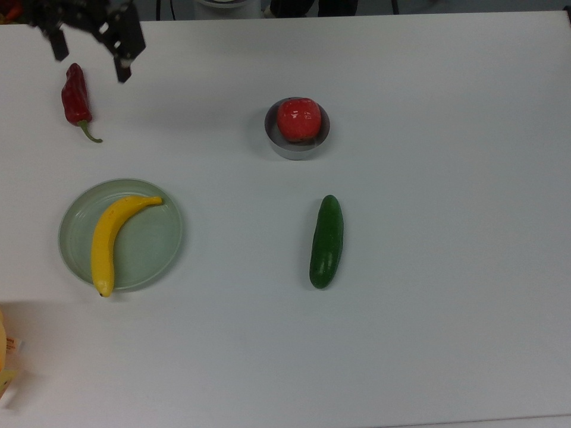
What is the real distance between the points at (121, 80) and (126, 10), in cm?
9.7
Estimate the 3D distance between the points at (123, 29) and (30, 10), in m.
0.128
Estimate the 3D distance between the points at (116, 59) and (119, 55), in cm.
1.2
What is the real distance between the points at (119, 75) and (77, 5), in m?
0.090
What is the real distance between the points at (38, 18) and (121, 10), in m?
0.133
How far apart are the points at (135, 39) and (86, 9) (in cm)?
6.1
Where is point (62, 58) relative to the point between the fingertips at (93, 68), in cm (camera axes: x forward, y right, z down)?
0.5, -4.0, -1.3
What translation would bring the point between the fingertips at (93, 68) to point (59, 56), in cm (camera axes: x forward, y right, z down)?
-0.2, -4.2, -1.5
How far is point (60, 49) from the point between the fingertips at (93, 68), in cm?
4.5
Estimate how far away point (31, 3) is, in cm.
62.0
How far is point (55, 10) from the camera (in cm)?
60.0
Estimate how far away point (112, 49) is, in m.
0.620
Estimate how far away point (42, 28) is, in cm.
64.0
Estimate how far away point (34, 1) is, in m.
0.622
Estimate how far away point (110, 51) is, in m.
0.624
